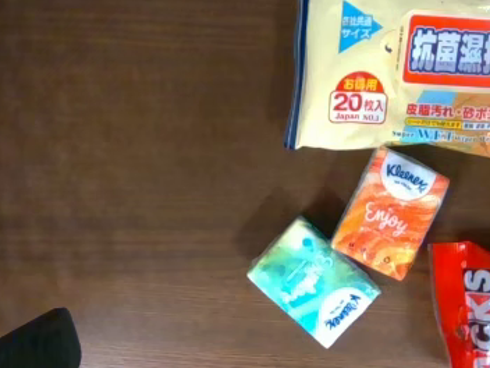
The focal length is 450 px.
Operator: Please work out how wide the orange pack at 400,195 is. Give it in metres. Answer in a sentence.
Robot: In reality, the orange pack at 400,195 is 0.052 metres wide.
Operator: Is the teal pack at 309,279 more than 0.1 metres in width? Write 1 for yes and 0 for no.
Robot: 0
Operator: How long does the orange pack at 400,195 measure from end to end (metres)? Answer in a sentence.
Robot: The longest measurement of the orange pack at 400,195 is around 0.076 metres.
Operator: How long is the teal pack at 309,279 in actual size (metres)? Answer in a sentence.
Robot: Measured end to end, the teal pack at 309,279 is approximately 0.073 metres.
